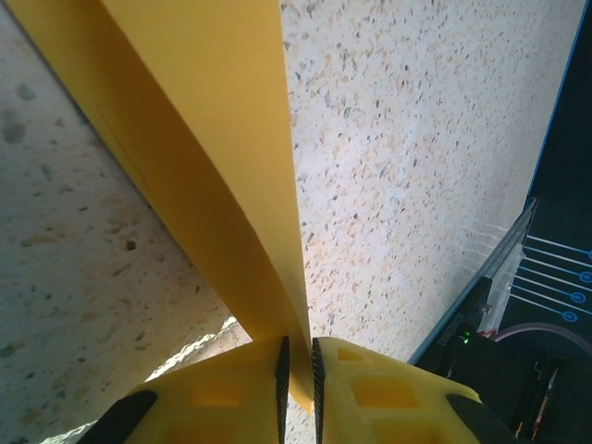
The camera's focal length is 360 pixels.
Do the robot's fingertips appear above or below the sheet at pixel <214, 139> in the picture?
In the picture, the robot's fingertips are below the sheet at pixel <214, 139>.

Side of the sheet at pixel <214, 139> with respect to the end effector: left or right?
Left for the sheet at pixel <214, 139>.

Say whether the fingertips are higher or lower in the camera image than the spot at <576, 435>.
In the camera image, the fingertips appear higher than the spot at <576, 435>.

